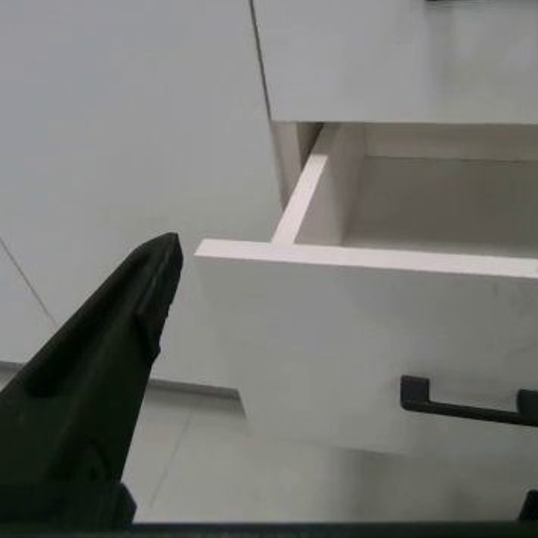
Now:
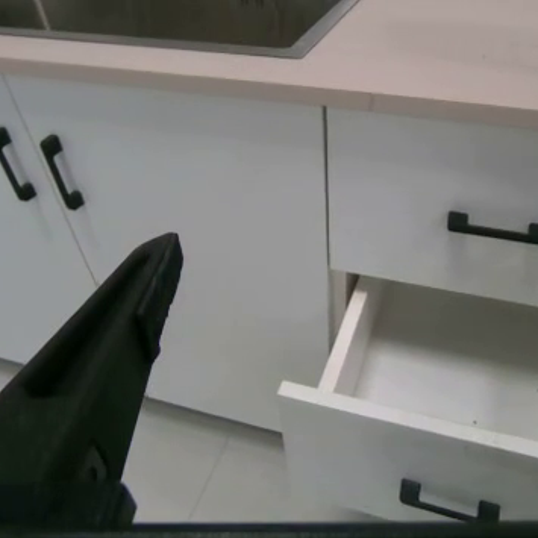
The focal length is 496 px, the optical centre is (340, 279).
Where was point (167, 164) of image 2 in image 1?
out of view
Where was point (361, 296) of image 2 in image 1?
[320, 159]
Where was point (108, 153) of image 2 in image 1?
out of view
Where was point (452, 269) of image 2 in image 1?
[437, 83]
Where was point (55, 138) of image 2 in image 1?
out of view
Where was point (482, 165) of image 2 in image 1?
out of view
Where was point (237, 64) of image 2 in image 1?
out of view
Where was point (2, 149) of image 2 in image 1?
out of view
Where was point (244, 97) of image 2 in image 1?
out of view
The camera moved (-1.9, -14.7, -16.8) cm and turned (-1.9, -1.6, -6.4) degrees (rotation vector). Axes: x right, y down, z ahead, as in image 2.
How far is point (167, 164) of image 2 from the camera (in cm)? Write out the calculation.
Match in image 1: out of view, so can't triangulate
Depth ≈ 56.2 cm
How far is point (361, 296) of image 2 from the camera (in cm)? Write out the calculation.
Match in image 1: (320, 159)
Lens distortion: small
Corrected for the turn = (320, 159) rotated by (1.9, 1.6, 6.4) degrees = (348, 141)
Shift in y = 141 - 296 = -155 px
Pixels from centre = 141 - 279 = -138 px
Depth = (focal length × move down - pixels from centre × move ahead) / shift = (496 × (-14.7) - (-138) × (-16.8)) / (-155) = (-7291.2 - 2318.4) / (-155) = -9609.6 / (-155) = 62.0 cm
